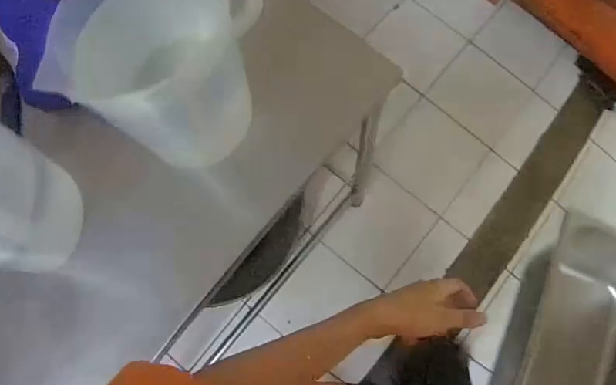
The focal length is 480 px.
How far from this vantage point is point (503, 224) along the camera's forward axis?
1.443 metres

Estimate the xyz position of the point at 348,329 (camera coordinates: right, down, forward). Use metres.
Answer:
(0.036, 0.132, 0.447)

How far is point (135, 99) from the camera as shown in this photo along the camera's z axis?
1.552 ft

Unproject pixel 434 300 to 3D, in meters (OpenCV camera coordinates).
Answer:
(0.131, 0.116, 0.485)

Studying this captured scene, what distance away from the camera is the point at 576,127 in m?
1.536

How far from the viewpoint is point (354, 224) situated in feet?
4.665

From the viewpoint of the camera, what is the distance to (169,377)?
380 millimetres

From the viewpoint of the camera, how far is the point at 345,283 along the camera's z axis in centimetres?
135.6

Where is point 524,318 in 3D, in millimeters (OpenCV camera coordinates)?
(277, 170, 563)

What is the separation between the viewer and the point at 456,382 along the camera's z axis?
122.8cm

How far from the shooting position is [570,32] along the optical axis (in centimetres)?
147.0

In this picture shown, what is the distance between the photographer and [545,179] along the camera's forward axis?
1.493m
